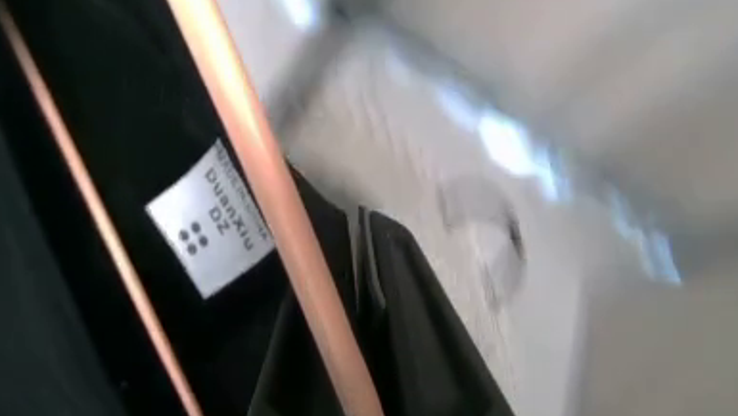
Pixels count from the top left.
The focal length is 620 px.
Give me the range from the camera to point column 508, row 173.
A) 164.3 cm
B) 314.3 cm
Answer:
A) 164.3 cm
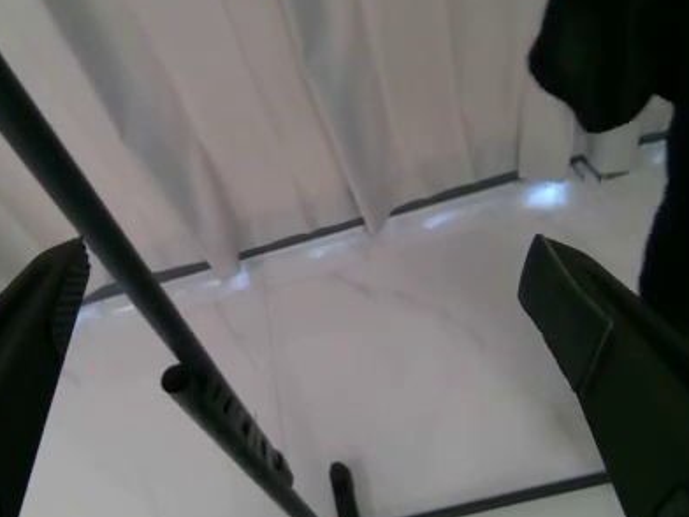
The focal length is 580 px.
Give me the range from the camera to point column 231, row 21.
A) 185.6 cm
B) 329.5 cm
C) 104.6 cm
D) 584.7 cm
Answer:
C) 104.6 cm
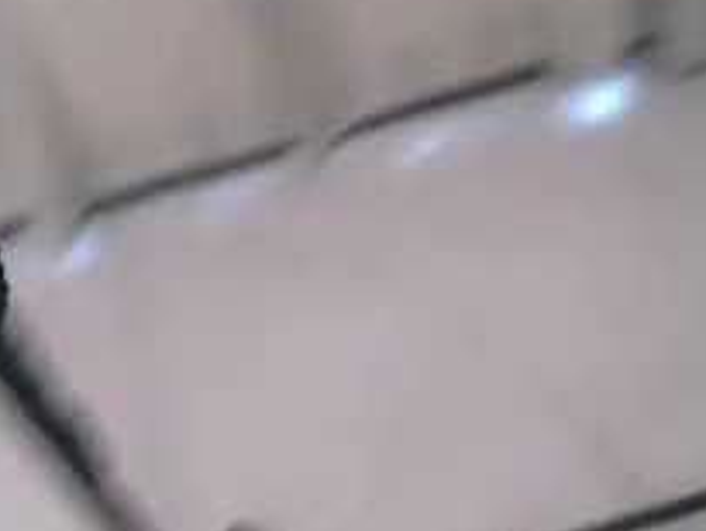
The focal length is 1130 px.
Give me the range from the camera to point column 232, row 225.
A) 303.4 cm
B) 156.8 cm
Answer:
B) 156.8 cm
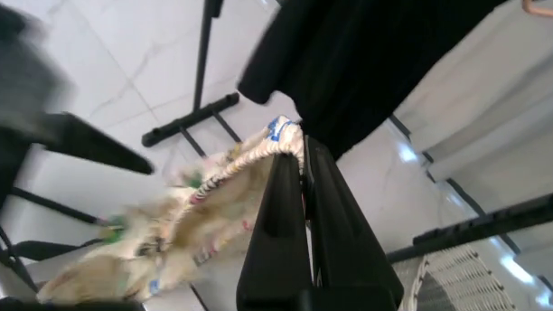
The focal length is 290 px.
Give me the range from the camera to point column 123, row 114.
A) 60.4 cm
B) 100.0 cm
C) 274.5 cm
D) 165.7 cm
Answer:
B) 100.0 cm
